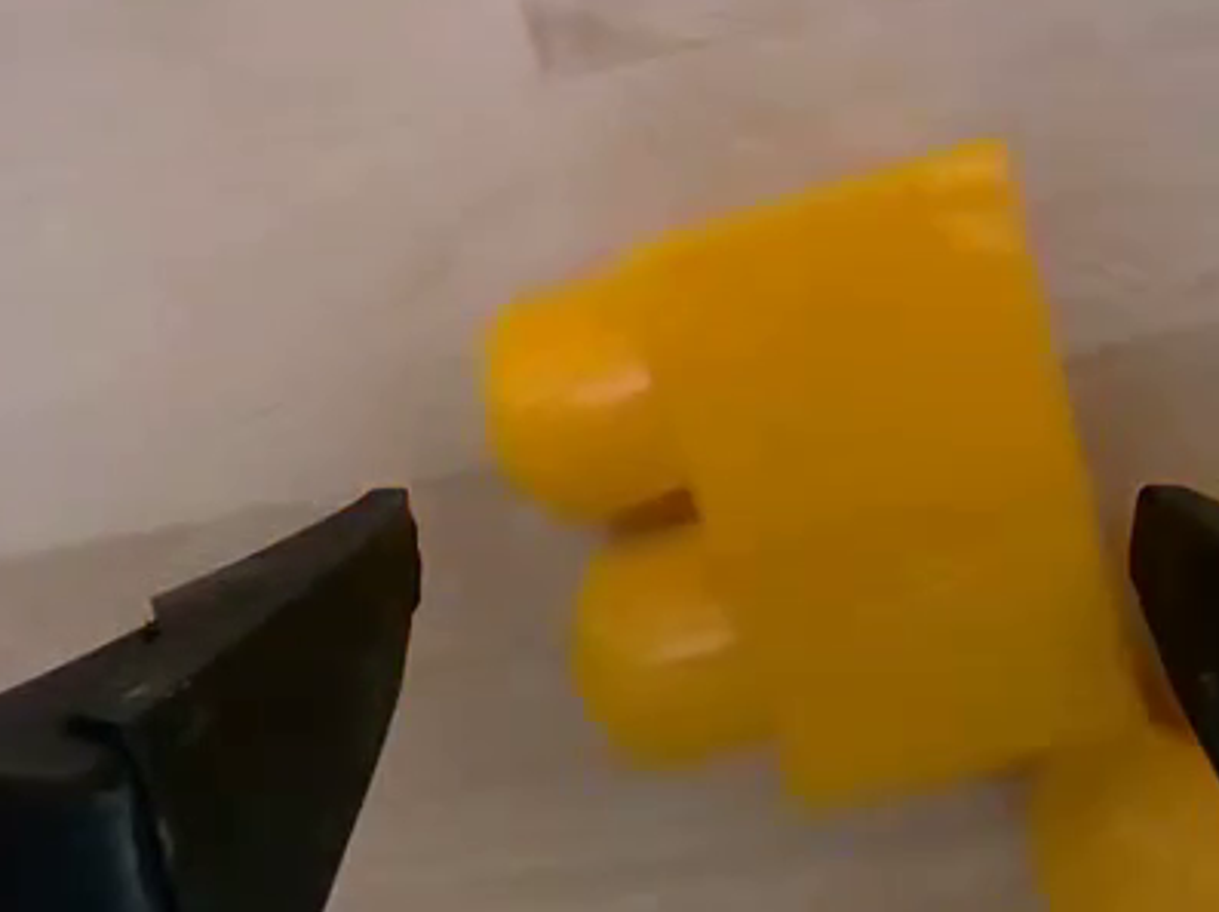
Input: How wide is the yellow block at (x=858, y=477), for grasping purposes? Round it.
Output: 0.06 m
